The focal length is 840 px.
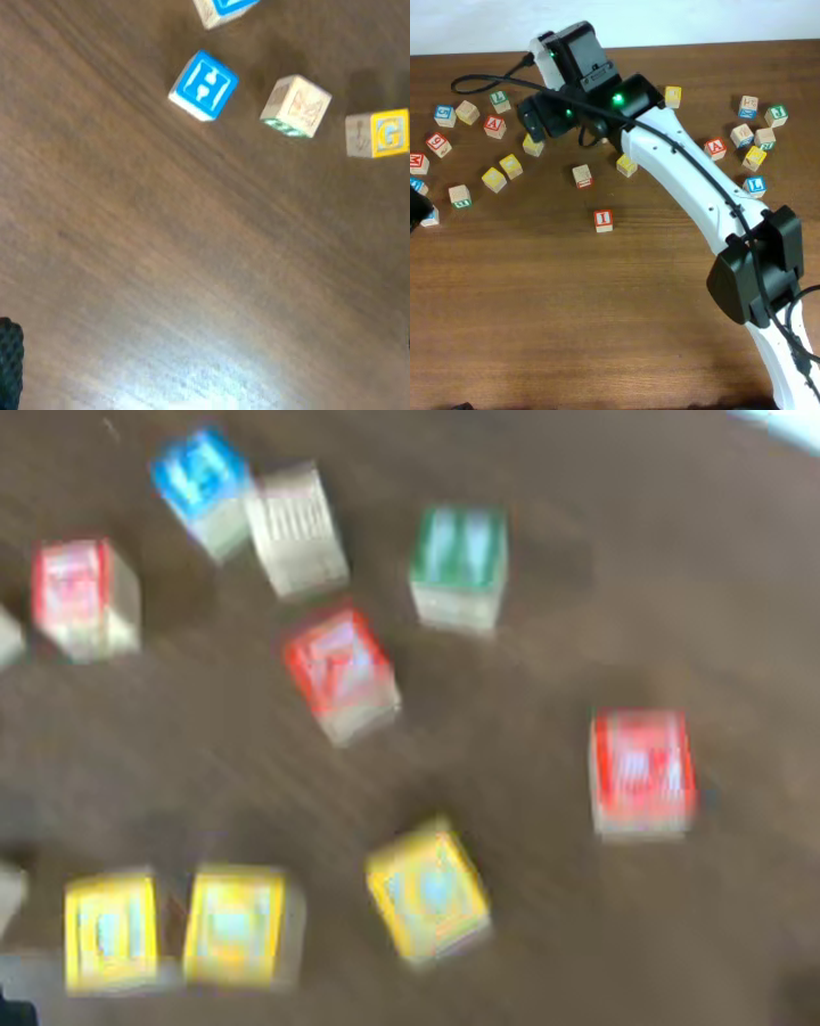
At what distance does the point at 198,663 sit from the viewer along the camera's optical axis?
0.34 metres

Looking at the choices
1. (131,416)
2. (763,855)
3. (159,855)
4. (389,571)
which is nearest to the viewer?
(763,855)

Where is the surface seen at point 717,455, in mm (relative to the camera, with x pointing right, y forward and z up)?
(128, 346, 109)

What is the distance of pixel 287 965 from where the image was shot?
0.28 meters

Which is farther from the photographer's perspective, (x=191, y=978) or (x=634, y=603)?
(x=634, y=603)

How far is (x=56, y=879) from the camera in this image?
317mm

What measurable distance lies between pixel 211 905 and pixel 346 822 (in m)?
0.06

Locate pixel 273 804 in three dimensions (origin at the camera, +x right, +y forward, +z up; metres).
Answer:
(-0.050, 0.315, -0.032)

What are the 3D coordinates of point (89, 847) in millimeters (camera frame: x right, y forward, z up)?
(-120, 319, -49)

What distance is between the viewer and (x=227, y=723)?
0.33m

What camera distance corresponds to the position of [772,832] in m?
0.29

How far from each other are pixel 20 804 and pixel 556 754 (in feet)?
0.68

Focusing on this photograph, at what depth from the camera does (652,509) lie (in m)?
0.34

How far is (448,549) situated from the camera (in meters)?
0.31

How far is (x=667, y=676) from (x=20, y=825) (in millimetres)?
254

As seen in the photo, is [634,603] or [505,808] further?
[634,603]

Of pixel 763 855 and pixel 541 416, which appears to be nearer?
pixel 763 855

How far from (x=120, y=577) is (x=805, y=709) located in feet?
0.88

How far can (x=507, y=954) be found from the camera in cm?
28.5

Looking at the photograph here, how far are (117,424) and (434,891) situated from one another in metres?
0.27

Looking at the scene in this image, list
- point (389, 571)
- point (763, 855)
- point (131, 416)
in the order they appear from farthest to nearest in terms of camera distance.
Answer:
point (131, 416), point (389, 571), point (763, 855)

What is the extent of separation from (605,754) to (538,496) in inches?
5.10

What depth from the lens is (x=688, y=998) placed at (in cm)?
27.2
